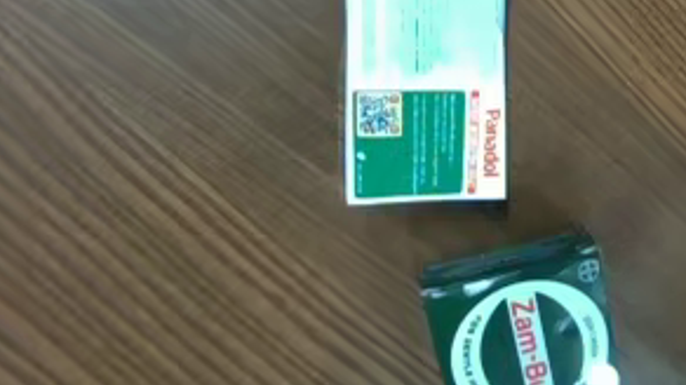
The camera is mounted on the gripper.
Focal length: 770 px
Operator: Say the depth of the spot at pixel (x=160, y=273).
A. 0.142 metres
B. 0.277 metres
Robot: B
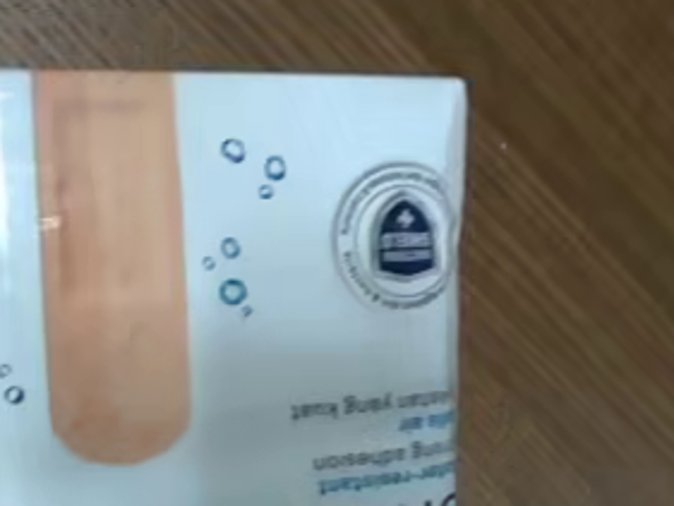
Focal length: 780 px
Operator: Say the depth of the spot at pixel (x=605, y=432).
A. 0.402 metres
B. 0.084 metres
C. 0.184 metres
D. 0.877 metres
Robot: C
